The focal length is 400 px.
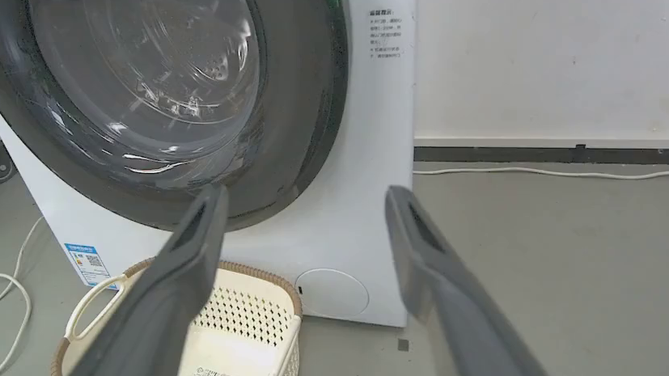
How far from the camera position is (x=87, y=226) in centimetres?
63.0

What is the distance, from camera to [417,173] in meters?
1.023

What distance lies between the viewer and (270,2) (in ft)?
1.170

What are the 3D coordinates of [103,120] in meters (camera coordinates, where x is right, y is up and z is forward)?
(-0.323, 0.095, 0.521)

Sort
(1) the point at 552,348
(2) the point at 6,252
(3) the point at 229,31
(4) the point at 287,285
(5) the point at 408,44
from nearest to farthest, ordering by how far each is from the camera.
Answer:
(5) the point at 408,44 < (3) the point at 229,31 < (4) the point at 287,285 < (1) the point at 552,348 < (2) the point at 6,252

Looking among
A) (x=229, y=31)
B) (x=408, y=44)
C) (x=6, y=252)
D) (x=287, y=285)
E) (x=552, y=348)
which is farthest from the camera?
(x=6, y=252)

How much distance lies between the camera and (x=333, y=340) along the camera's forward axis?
0.652 metres

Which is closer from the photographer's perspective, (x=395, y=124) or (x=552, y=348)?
(x=395, y=124)

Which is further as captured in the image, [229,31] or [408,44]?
[229,31]

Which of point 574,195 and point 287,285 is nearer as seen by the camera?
point 287,285

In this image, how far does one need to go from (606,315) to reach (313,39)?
0.638 m

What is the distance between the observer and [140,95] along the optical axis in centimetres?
51.1

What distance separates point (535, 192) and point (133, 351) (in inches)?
38.96

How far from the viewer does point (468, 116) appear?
978mm

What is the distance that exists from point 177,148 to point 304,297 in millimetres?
299

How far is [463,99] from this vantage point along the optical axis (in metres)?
0.956

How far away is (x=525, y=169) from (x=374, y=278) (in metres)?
0.602

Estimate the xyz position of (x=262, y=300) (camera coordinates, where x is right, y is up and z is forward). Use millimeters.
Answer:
(-109, -170, 596)

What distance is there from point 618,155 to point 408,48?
0.821m

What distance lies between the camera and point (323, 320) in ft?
2.236

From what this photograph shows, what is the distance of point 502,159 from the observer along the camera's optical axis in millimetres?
1018

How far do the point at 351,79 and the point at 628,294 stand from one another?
61.3cm

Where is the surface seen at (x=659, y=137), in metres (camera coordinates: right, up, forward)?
(0.734, 0.114, 0.941)
